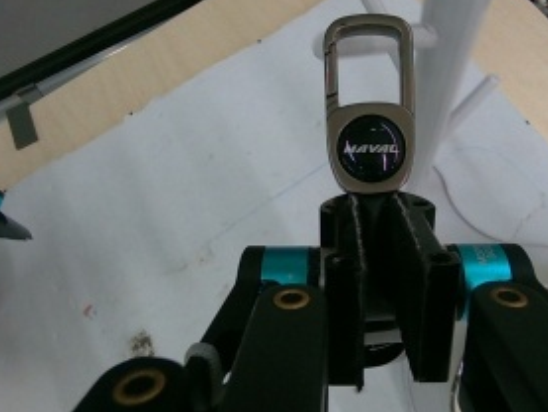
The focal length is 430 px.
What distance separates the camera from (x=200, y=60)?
1.295 feet

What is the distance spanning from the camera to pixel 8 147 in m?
0.414

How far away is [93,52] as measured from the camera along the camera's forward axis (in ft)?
3.720

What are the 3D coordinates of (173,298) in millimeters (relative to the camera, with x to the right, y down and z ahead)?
(-74, 69, 331)

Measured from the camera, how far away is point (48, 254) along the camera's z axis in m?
0.363

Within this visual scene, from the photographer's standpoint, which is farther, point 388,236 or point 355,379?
point 388,236

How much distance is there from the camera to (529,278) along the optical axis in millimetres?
76

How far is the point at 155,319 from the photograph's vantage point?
32.9cm

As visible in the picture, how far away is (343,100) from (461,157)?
106mm

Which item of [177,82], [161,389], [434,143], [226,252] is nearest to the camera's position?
[161,389]

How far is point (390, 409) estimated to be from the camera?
0.905 ft

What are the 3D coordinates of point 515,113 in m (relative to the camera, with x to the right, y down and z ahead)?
(0.189, -0.072, 0.316)

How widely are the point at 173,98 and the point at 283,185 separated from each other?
0.420ft

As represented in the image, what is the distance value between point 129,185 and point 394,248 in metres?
0.306

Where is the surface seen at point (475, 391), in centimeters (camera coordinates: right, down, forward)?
(3.3, 3.1, 6.7)

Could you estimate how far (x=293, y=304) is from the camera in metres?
0.070

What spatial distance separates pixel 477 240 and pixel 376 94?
14.4 cm

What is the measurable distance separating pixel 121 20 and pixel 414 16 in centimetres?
97.4

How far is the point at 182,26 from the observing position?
41.2 centimetres

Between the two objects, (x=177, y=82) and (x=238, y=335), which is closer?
(x=238, y=335)

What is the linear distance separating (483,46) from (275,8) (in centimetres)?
18.5

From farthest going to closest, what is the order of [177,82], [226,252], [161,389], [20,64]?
[20,64], [177,82], [226,252], [161,389]

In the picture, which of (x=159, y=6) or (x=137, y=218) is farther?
(x=159, y=6)
